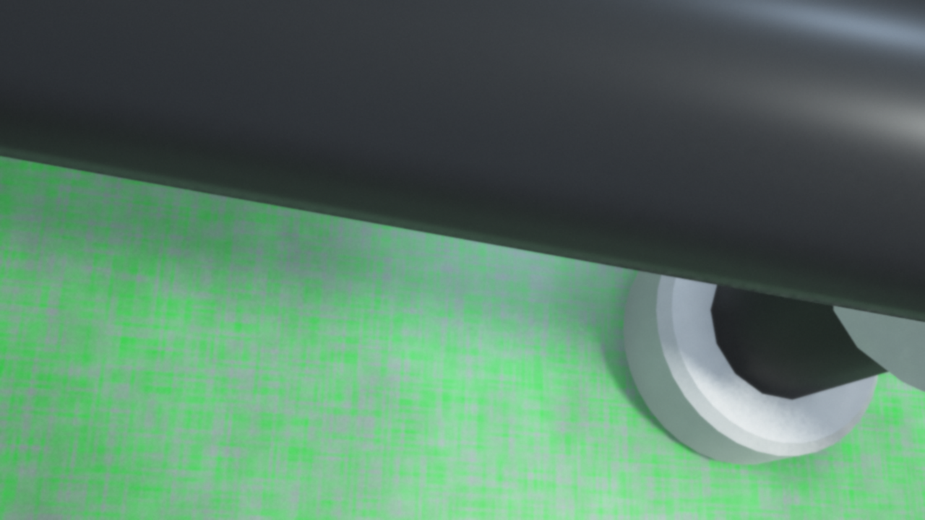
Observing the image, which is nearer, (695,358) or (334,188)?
(334,188)

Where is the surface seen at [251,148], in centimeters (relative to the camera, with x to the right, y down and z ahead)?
(-2.8, -1.5, 13.1)

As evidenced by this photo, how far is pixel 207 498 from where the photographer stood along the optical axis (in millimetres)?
319

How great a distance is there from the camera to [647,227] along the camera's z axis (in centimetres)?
13.9

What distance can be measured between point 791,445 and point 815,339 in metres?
0.059

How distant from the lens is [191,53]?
0.401ft

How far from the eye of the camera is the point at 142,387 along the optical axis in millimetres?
324

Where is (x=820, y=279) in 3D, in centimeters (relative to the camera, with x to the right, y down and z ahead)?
(5.3, 0.3, 14.6)

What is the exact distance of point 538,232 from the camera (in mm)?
142

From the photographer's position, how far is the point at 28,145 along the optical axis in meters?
0.134

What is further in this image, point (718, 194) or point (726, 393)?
point (726, 393)

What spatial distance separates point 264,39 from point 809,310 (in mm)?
228

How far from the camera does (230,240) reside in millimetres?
347

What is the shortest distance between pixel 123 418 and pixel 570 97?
240 millimetres

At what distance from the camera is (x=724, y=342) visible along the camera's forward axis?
347 millimetres

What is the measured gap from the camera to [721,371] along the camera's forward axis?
0.349 metres

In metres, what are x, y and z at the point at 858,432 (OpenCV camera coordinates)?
(0.160, 0.070, 0.399)

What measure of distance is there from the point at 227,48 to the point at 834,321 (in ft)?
0.749

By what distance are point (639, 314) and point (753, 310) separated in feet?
0.157

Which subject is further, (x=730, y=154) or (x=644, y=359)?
(x=644, y=359)

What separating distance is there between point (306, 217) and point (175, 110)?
23.3cm
